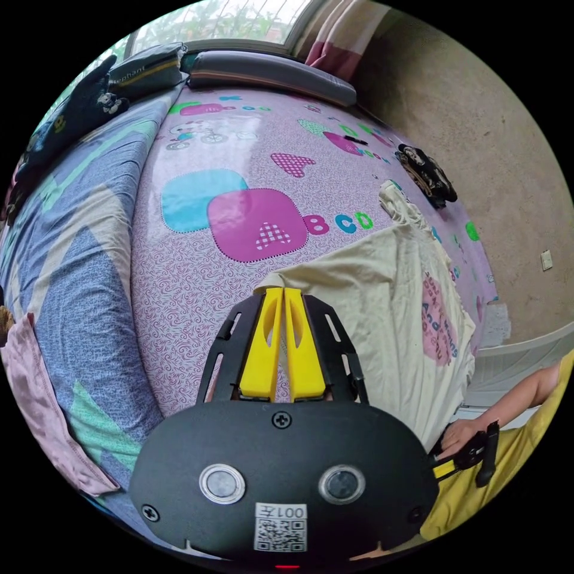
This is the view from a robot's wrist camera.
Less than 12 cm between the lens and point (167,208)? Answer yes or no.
No
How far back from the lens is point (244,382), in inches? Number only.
2.5
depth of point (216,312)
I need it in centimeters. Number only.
19.7
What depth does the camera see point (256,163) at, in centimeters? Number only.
28.5
